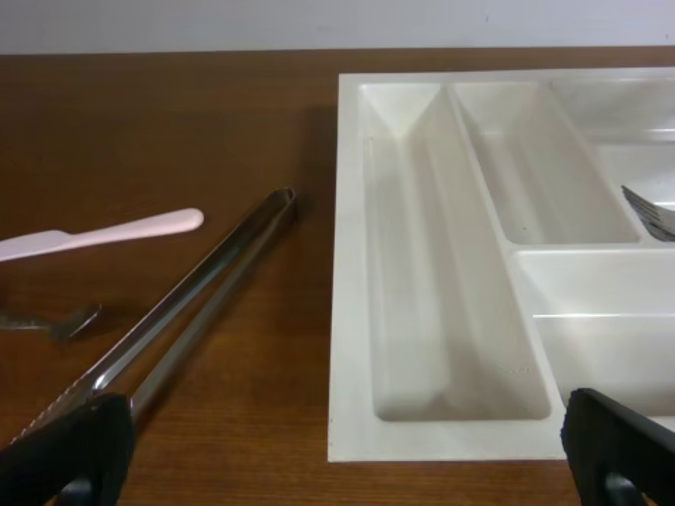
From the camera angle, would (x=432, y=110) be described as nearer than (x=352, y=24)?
Yes

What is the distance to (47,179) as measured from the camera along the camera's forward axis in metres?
0.39

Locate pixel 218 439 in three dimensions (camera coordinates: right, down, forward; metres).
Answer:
(-0.059, 0.093, 0.229)

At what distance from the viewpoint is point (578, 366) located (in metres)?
0.25

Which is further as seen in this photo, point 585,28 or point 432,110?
point 585,28

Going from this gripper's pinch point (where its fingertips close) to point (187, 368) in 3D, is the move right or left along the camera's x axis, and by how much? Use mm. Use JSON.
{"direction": "left", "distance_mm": 86}

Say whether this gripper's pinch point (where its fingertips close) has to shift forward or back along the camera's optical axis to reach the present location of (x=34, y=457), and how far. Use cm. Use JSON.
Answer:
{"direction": "back", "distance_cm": 2.6}

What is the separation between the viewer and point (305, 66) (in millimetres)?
533

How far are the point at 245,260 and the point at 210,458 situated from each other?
0.432 ft

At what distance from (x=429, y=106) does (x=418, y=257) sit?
0.516 feet

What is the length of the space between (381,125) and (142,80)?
0.30 meters

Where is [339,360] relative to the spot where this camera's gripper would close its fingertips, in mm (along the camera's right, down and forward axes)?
(-1, 14, 108)

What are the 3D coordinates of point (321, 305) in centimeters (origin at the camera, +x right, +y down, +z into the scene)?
(-1.0, 3.3, 28.6)

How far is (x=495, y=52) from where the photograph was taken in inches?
21.46

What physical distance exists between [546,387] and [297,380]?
0.415ft

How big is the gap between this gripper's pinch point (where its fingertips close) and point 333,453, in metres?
0.09

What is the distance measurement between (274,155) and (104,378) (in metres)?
0.23

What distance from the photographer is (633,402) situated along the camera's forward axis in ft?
0.76

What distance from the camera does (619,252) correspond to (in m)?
0.24

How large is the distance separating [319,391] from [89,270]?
0.18m

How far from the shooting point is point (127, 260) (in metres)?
0.32

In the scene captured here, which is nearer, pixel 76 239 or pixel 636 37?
pixel 76 239

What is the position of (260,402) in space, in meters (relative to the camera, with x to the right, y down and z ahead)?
(-0.040, 0.079, 0.242)

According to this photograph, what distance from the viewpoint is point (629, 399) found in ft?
0.77

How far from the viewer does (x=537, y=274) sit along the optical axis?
0.25 m

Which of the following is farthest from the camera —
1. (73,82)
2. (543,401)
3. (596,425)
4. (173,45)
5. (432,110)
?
(173,45)

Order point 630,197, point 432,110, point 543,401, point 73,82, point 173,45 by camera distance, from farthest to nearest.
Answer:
point 173,45, point 73,82, point 432,110, point 630,197, point 543,401
